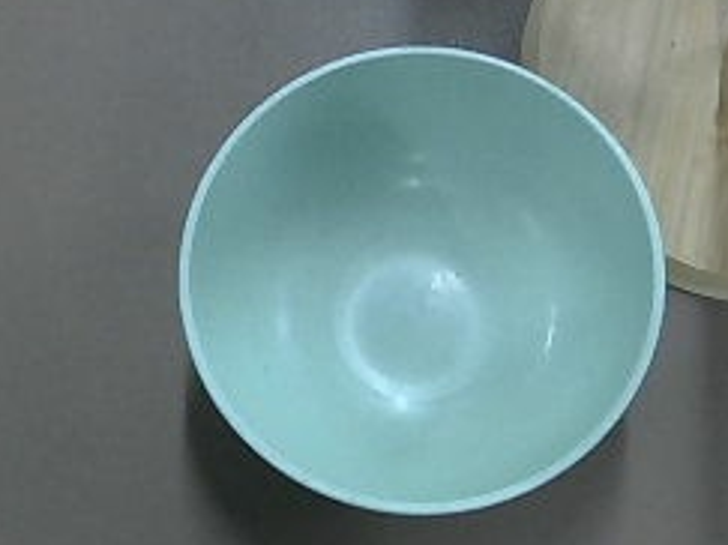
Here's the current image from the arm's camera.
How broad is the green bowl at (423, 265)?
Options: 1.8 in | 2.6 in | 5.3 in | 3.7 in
5.3 in
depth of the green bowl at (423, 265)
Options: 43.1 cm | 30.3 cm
43.1 cm
